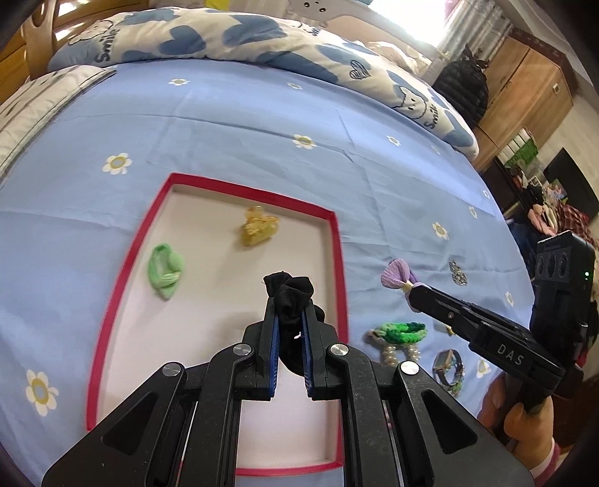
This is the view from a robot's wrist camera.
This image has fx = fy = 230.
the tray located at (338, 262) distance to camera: 10 inches
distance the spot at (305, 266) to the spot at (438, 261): 11 inches
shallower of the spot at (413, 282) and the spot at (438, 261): the spot at (413, 282)
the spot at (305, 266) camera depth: 10 inches
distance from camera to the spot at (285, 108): 18 inches
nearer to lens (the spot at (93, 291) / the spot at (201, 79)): the spot at (93, 291)
